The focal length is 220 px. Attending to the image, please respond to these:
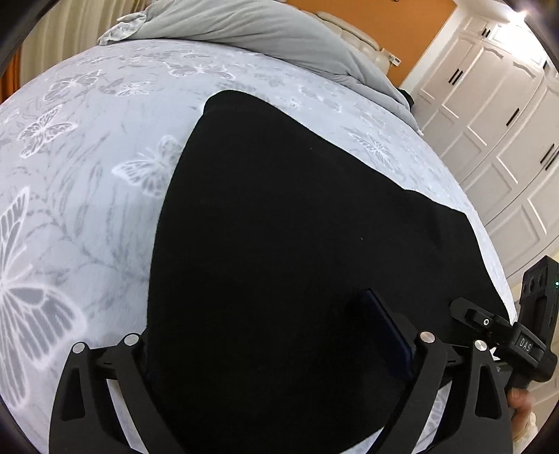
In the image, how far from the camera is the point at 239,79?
33.4cm

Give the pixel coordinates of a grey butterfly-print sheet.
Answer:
(87, 157)

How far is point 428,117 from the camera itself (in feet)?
4.880

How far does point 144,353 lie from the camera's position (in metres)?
0.063

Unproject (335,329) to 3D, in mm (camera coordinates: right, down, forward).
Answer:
(29, 49, 103)

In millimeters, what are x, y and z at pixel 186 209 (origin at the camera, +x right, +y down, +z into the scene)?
(-50, -14, 107)

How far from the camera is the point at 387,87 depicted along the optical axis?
91.5 centimetres

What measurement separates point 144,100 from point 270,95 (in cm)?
21.7

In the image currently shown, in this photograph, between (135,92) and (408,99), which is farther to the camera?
(408,99)

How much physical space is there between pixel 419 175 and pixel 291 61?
693 millimetres

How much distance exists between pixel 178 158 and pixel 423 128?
7.359ft

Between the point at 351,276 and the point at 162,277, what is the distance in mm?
104

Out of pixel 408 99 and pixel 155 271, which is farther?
pixel 408 99

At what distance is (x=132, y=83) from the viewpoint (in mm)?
205

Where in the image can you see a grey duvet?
(262, 31)

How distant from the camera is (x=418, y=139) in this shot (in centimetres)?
82.5

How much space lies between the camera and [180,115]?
0.194 meters

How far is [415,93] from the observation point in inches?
63.22

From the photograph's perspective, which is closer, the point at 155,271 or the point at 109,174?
the point at 155,271
